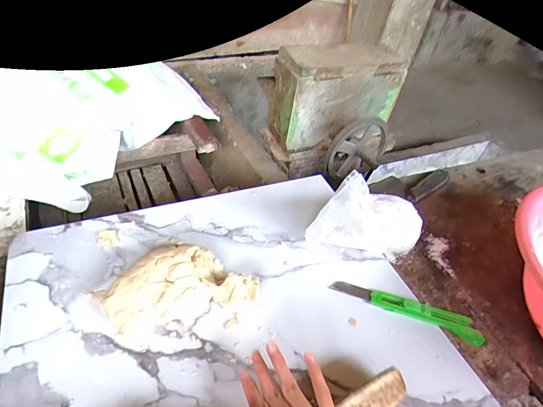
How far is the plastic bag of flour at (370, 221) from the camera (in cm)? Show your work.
Endpoints: (326, 203), (410, 250)
True span ≈ 13.9 cm
Span in pixels = √((410 - 326)² + (250 - 203)²) = 96 px
Focal length ≈ 370 px
Distance from the camera = focal length × true span / span in pixels = 370 × 13.9 / 96 = 53.6 cm
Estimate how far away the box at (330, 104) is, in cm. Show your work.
Endpoints: (273, 71), (407, 71)
True span ≈ 37.7 cm
Span in pixels = 407 - 273 = 134 px
Distance from the camera = focal length × true span / span in pixels = 370 × 37.7 / 134 = 104.1 cm
